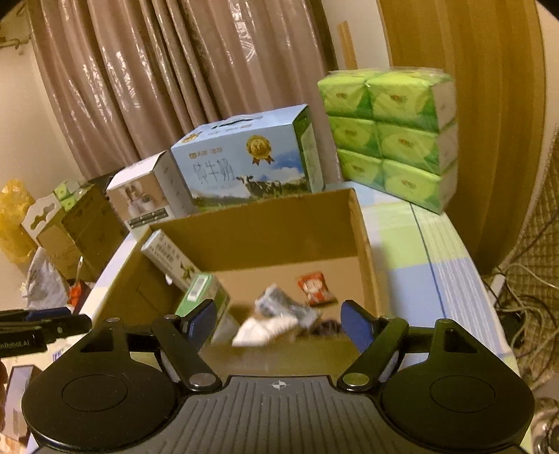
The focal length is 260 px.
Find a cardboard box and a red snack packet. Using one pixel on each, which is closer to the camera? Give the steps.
Cardboard box: pixel (148, 191), depth ≈ 49.9 cm
Red snack packet: pixel (313, 284), depth ≈ 37.4 cm
Comparison: 37.4 < 49.9
Answer: red snack packet
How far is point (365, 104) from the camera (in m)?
0.405
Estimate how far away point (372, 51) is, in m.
0.474
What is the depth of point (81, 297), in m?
0.888
